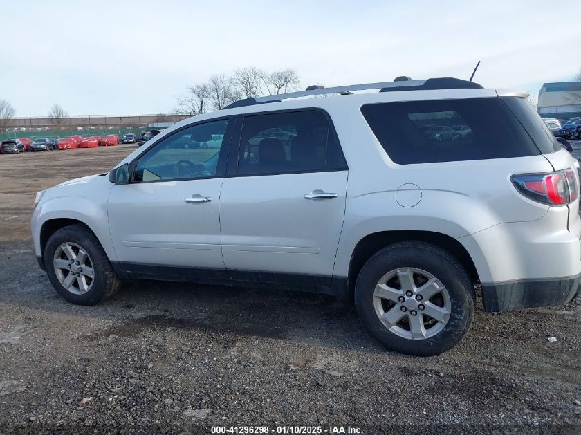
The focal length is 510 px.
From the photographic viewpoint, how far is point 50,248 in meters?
5.01

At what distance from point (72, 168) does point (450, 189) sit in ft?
79.4

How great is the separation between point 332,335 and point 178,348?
4.07 feet

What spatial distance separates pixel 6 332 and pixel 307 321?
8.62ft

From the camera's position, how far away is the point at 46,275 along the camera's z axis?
6107 mm

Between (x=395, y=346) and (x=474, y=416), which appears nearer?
(x=474, y=416)

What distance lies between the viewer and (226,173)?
426 centimetres

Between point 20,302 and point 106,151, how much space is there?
42.4 m

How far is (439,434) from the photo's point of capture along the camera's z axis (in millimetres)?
2788

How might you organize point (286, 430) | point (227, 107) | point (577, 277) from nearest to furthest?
point (286, 430) → point (577, 277) → point (227, 107)

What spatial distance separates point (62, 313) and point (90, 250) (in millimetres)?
660

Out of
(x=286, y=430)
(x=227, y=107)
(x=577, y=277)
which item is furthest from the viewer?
(x=227, y=107)

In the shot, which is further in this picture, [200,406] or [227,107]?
[227,107]

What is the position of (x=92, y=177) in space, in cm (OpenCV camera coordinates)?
(-199, -40, 507)

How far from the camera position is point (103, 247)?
190 inches

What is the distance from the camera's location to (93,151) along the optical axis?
151 feet

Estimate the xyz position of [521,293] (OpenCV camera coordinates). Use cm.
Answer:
(157, 52, 345)

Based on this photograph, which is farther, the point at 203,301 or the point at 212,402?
the point at 203,301

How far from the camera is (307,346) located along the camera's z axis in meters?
3.96

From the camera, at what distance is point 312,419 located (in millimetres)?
2973

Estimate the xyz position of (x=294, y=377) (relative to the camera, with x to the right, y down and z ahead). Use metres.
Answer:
(0.03, 1.10, 3.48)

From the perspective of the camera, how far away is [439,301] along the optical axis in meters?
3.63

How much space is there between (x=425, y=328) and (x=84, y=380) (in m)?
2.44
